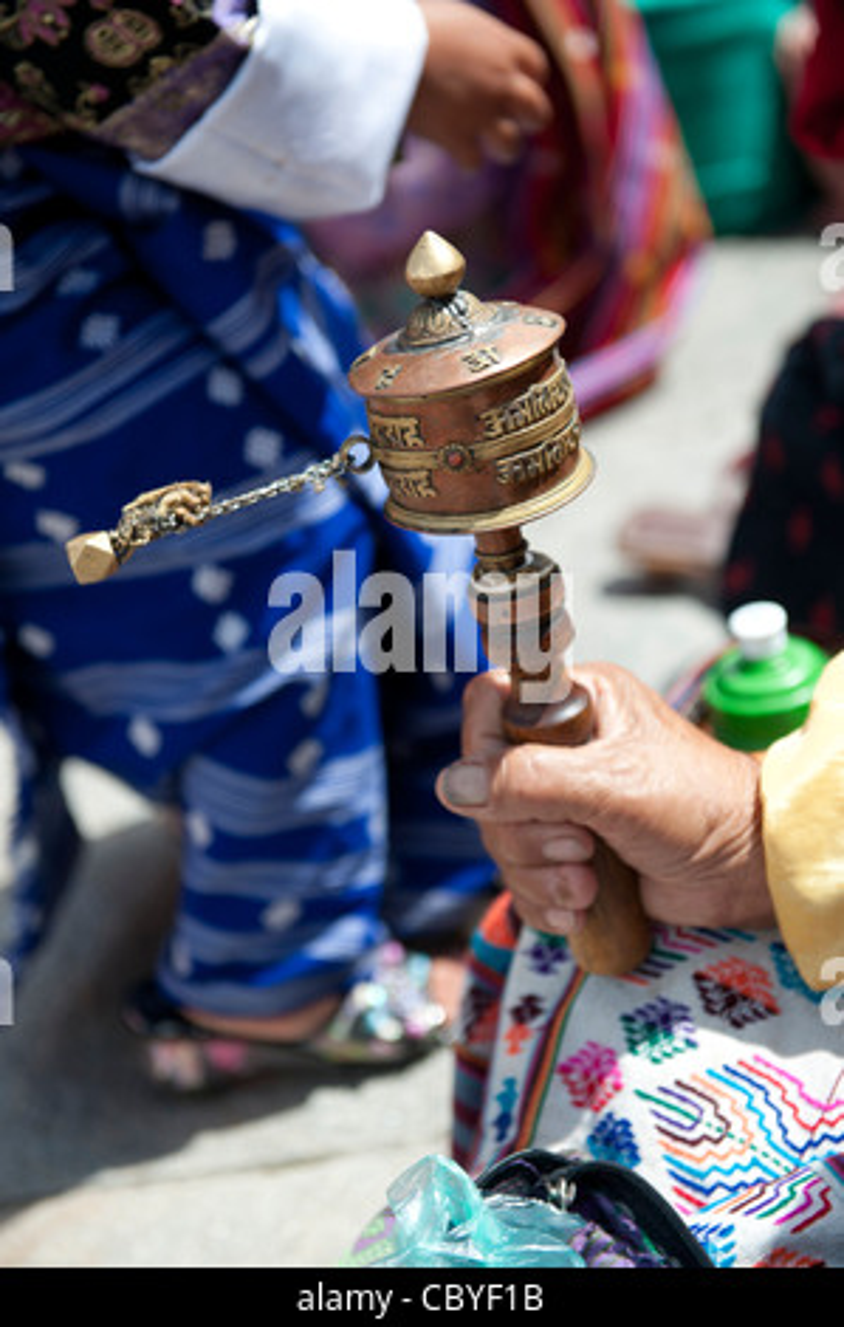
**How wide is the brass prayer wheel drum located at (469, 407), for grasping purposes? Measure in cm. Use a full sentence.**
Side to side, the width of the brass prayer wheel drum located at (469, 407) is about 7.6cm.

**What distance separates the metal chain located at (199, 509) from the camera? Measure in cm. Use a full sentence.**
The range from the camera to the metal chain located at (199, 509) is 85.6cm.

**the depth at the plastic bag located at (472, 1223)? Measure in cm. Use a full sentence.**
The depth of the plastic bag located at (472, 1223) is 85.0cm.

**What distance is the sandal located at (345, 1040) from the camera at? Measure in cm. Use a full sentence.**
The camera sees the sandal located at (345, 1040) at a depth of 148.9cm.

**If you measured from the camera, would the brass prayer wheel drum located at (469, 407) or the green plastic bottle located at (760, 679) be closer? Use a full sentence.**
Between the brass prayer wheel drum located at (469, 407) and the green plastic bottle located at (760, 679), the one that comes first in depth is the brass prayer wheel drum.

